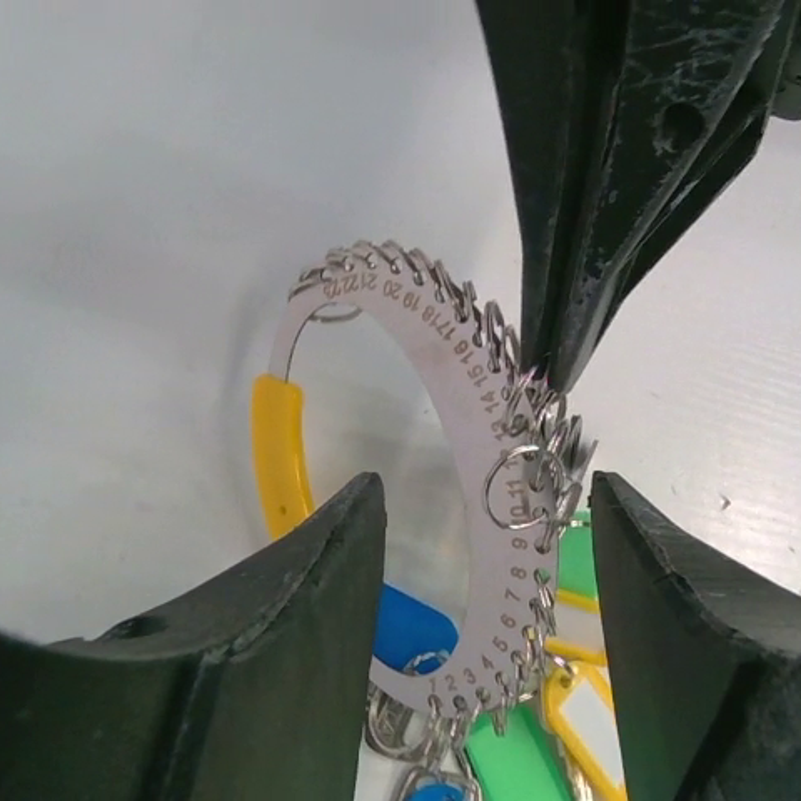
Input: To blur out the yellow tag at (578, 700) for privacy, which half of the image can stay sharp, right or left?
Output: left
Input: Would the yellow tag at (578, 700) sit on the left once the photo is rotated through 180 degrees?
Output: yes
